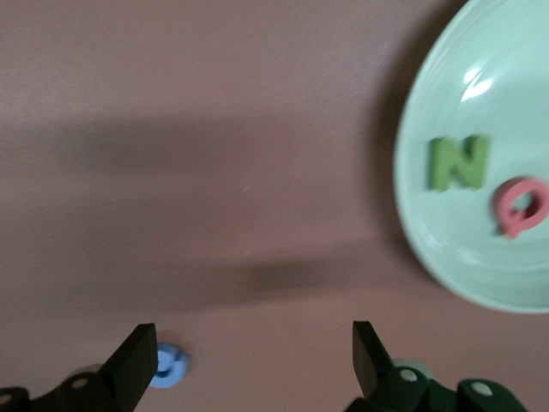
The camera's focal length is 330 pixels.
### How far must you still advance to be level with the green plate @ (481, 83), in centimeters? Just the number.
3.2

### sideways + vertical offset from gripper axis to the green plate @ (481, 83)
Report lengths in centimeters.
right by 12.5, then up by 12.5

